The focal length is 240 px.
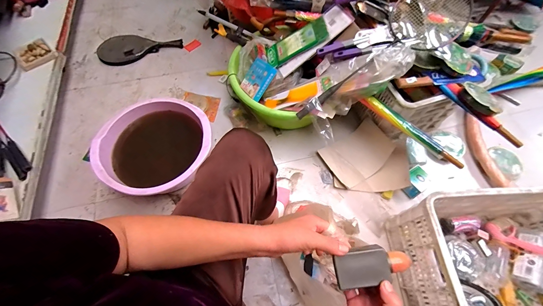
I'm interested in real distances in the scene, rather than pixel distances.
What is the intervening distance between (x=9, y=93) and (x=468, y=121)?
183.8 cm

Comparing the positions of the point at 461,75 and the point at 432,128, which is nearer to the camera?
the point at 461,75

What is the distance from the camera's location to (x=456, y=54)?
80.1 centimetres

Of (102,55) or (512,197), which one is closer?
(512,197)

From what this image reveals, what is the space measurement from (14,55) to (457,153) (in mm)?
1853

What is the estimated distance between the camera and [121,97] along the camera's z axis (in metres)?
1.159

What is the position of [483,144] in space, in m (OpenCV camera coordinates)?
(0.849, -0.033, 0.976)

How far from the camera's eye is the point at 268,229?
1.213 feet

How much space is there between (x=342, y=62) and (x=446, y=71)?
342 millimetres

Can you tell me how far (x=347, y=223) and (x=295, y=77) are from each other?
0.567 meters

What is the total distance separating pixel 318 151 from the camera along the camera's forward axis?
1009mm

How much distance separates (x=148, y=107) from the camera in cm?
91.1

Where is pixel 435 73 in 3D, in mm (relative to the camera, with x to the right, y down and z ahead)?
(546, -263, 812)

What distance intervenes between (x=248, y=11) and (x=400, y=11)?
2.022 ft

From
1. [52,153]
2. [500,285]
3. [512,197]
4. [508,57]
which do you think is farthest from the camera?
[508,57]

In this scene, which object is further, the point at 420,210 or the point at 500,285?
the point at 500,285

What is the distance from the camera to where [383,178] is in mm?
925

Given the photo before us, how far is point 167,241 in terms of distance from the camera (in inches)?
13.26

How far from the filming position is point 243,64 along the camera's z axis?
985 millimetres

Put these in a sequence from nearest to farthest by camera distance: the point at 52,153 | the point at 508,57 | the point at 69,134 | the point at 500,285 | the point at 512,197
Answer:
the point at 512,197 < the point at 500,285 < the point at 52,153 < the point at 69,134 < the point at 508,57

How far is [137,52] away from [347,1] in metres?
1.065

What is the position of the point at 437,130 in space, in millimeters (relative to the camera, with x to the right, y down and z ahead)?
(719, -97, 1059)

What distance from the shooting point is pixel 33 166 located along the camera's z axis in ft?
2.709
